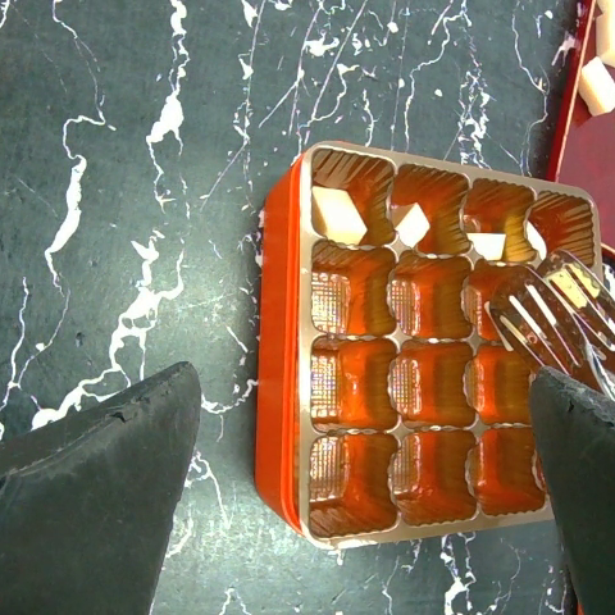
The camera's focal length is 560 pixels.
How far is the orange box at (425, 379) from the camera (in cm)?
26.6
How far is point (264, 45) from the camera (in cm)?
30.9
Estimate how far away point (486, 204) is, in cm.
31.2
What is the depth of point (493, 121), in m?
0.372
